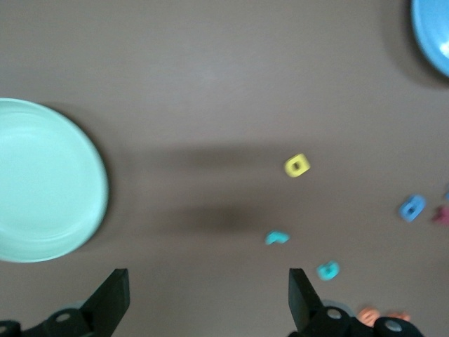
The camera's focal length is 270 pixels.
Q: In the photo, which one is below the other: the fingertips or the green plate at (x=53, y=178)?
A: the fingertips
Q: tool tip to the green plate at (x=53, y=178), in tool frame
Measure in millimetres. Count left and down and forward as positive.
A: (208, -38, 178)
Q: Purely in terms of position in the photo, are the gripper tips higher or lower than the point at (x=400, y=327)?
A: higher
